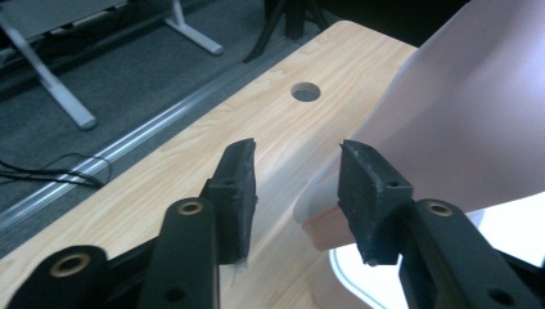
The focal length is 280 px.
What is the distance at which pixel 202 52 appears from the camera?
1.625m

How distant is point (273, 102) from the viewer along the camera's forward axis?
18.07 inches

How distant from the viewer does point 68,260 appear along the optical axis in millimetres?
57

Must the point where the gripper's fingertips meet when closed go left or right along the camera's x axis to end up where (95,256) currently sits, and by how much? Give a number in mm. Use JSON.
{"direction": "left", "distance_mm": 47}

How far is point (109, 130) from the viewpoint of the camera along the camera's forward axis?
125.6cm

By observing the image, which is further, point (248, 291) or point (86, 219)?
point (86, 219)

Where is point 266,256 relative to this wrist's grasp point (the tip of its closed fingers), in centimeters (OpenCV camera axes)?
(-1.6, 10.6, 19.6)

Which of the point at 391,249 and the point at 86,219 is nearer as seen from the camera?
the point at 391,249

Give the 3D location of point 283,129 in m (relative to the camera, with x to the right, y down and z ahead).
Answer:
(0.016, -0.038, 0.423)

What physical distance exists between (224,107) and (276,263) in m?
0.257

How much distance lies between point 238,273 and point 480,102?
26.9cm

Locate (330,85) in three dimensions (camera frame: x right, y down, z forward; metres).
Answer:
(0.101, -0.120, 0.484)

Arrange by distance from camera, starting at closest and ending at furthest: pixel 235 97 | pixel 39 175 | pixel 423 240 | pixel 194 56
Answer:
pixel 423 240
pixel 235 97
pixel 39 175
pixel 194 56

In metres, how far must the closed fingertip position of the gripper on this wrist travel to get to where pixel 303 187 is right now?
0.253

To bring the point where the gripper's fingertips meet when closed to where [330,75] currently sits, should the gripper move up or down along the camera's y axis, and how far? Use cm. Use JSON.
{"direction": "up", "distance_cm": 15.0}

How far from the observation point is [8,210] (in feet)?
3.377

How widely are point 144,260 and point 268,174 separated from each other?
30.9 cm

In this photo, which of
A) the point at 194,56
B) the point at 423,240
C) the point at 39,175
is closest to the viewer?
the point at 423,240

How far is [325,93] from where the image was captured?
472 mm

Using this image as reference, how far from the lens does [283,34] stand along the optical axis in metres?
1.733

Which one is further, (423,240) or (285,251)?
(285,251)

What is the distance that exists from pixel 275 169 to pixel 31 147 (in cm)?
133.2

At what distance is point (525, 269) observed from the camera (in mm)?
60

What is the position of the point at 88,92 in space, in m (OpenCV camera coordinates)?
(-0.940, -0.319, 1.410)

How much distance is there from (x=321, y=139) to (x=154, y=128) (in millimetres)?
1056

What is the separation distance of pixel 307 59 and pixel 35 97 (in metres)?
1.528

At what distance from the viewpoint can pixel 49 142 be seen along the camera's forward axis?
1.215 meters
